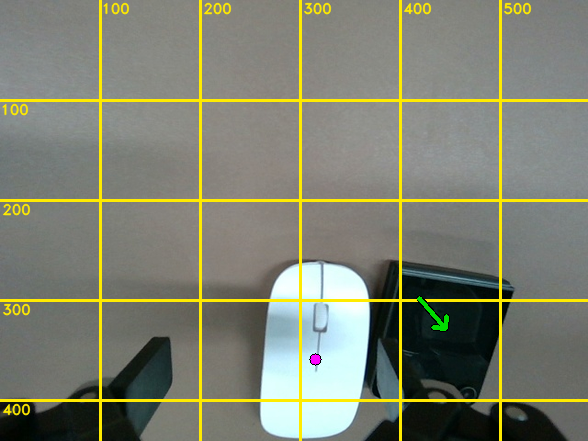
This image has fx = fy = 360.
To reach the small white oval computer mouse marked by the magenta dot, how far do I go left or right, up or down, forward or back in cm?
2.0 centimetres right, 1.2 centimetres down and 2.3 centimetres forward

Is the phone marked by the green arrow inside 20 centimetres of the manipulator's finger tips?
Yes

